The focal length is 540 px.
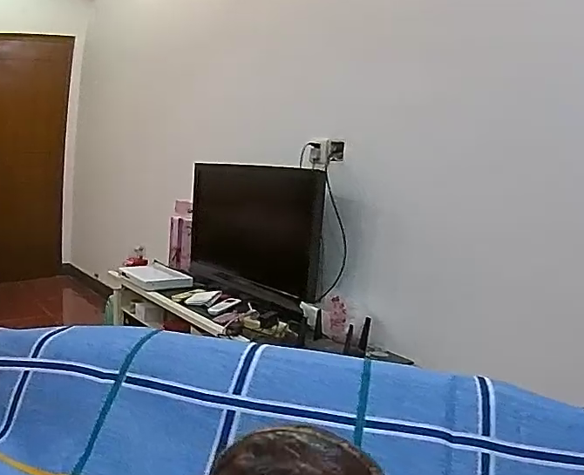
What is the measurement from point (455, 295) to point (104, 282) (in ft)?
9.123

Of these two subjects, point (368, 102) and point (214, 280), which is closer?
point (368, 102)

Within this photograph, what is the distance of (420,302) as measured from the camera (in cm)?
159.8

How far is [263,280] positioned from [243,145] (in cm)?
68.9

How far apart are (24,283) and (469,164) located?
3.678 meters

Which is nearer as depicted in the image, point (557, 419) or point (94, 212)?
point (557, 419)

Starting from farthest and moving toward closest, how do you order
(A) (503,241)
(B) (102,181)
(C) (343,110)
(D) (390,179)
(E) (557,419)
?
(B) (102,181), (C) (343,110), (D) (390,179), (A) (503,241), (E) (557,419)

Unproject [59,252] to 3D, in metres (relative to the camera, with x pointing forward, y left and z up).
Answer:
(4.295, 1.970, -0.052)

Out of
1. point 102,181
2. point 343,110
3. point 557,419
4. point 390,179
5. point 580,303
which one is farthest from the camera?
point 102,181

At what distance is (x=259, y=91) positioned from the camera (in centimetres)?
225.6

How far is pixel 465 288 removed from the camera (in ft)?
4.852

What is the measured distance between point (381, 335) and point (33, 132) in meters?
3.603

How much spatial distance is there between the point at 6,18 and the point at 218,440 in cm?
465.6

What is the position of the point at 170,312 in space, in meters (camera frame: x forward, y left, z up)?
(2.126, 0.493, -0.295)

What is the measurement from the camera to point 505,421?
299mm

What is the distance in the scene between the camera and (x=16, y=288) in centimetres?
381.8

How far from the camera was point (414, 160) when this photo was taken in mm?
1637

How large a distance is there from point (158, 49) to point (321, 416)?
3122mm

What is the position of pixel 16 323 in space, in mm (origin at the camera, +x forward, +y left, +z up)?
(3009, 1715, -462)

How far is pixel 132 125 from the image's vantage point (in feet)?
10.773

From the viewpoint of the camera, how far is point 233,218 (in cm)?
209.9

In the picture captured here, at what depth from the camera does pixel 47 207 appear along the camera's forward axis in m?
4.209

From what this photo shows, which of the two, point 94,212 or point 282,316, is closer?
point 282,316
